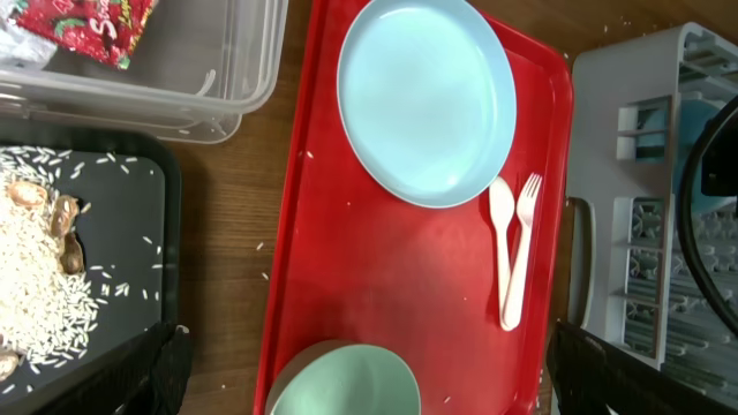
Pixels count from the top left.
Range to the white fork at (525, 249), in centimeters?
38.2 centimeters from the camera.

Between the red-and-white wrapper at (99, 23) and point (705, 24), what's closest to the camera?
The red-and-white wrapper at (99, 23), I think.

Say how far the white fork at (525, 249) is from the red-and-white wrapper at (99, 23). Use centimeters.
Looks like 38.3 centimeters.

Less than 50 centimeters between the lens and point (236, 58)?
Yes.

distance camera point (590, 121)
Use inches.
Maybe 16.0 inches.

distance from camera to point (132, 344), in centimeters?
Depth: 7.7 centimeters.

